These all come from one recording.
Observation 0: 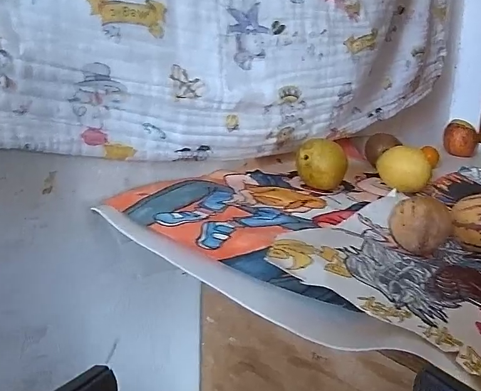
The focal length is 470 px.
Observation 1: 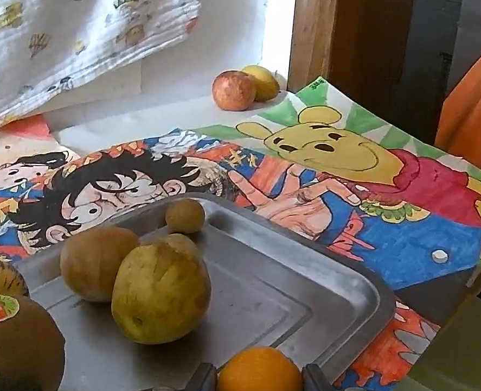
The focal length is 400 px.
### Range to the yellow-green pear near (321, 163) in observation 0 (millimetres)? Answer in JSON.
{"result_mm": 456}

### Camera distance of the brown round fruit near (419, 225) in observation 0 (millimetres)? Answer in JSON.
{"result_mm": 320}

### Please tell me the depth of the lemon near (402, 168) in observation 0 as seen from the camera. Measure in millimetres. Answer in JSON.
{"result_mm": 483}

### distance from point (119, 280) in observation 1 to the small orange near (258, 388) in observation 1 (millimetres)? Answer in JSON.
{"result_mm": 101}

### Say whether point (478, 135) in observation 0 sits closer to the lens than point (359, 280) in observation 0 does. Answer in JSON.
{"result": false}

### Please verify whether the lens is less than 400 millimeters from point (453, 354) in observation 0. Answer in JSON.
{"result": true}

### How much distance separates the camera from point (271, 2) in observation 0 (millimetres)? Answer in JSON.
{"result_mm": 426}

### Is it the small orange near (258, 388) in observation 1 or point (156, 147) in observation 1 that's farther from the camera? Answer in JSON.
{"result": "point (156, 147) in observation 1"}

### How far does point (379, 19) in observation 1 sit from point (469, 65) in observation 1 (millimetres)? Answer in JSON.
{"result_mm": 172}

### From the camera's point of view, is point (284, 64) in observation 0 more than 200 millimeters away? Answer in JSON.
{"result": true}

